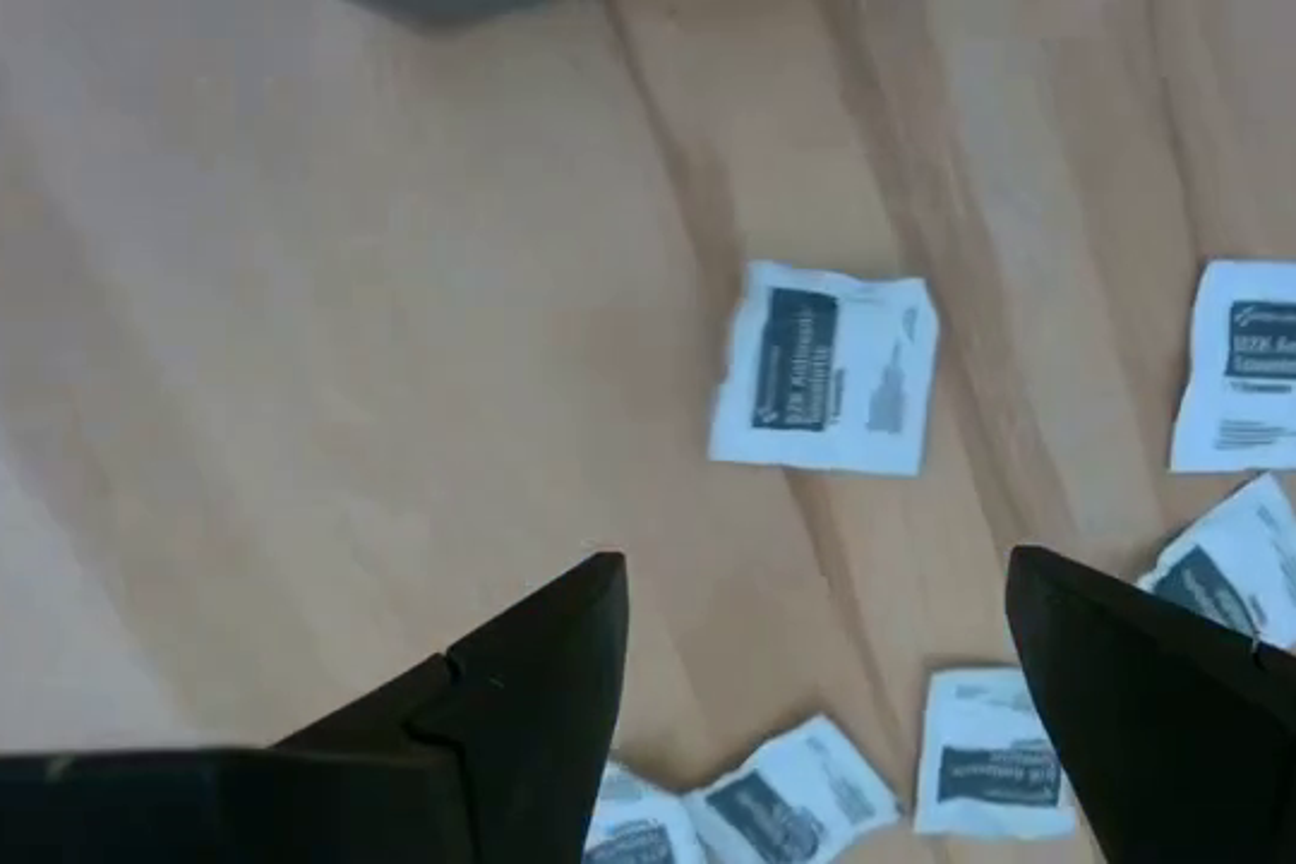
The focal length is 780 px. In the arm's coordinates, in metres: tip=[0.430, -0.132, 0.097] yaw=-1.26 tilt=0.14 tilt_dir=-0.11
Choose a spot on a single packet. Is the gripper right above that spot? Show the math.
Single packet: pixel (822, 373)
Spot straight below the gripper: (761, 433)
Gap right in the image ≈ 0.016 m
Gap up in the image ≈ 0.016 m
Image right, in the arm's axes = (cos(yaw), sin(yaw)) = (cos(-1.26), sin(-1.26)) = (0.306, -0.952)
Image up, in the arm's axes = (-sin(yaw), cos(yaw)) = (0.952, 0.306)
Move = gap right · image right + gap up · image up = 0.016 · (0.306, -0.952) + 0.016 · (0.952, 0.306) = (0.020, -0.010) m
New position = tip + move = (0.430, -0.132) + (0.020, -0.010) = (0.450, -0.142) m
Distance to move = √(0.020² + (-0.010)²) = 0.022 m
Lined up (within 0.02 m)? 0.022 ≥ 0.02, so no
